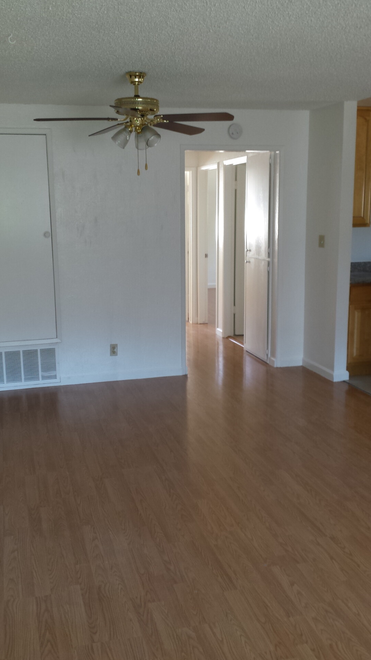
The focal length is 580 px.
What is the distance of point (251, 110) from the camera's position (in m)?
5.37

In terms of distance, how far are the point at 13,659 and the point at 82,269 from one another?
3623mm

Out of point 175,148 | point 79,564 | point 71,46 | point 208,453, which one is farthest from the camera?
point 175,148

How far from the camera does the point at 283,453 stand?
12.6 ft

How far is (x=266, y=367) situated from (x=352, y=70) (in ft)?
9.66

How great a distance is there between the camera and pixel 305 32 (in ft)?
9.90

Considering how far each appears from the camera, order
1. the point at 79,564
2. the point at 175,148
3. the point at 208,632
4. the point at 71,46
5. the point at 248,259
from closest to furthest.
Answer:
1. the point at 208,632
2. the point at 79,564
3. the point at 71,46
4. the point at 175,148
5. the point at 248,259

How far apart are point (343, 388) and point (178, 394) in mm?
1468

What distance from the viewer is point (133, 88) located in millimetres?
4372

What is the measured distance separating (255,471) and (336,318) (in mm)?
2163

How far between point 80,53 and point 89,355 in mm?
2779

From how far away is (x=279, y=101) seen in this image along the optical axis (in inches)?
195

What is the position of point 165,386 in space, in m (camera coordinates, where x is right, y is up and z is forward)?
(-0.18, -0.52, 5.32)

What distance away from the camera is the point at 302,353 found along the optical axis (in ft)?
19.5

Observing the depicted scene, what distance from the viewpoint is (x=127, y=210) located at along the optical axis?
525 centimetres

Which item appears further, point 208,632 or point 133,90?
point 133,90

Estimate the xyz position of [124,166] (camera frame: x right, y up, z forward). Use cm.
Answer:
(-55, 146, 518)

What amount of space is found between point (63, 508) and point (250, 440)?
147 centimetres

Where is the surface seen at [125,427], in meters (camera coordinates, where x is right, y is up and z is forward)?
(-0.45, -0.73, 4.36)

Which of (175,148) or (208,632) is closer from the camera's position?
(208,632)

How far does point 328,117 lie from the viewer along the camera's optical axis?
5181mm

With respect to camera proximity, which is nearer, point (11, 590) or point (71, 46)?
point (11, 590)

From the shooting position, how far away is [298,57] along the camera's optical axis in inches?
137
